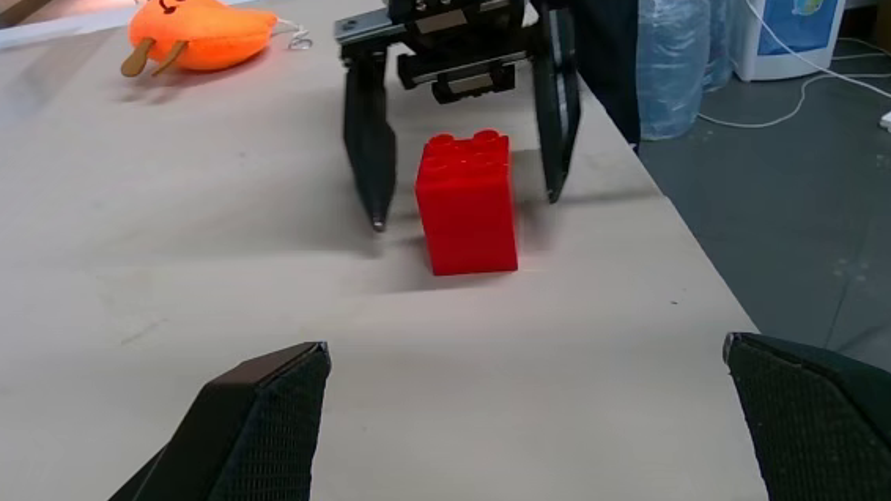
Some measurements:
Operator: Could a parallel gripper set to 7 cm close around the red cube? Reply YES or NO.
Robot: YES
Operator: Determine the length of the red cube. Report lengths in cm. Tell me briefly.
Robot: At its longest, the red cube measures roughly 4.9 cm.
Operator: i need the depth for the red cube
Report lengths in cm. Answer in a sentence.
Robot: The distance from the camera to the red cube comes out to 21.4 cm.
